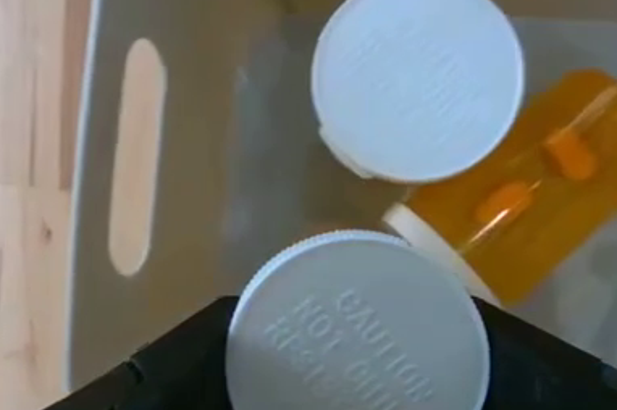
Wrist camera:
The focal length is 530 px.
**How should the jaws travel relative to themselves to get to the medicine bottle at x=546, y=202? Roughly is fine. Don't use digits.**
right: five centimetres, up: two centimetres, forward: four centimetres

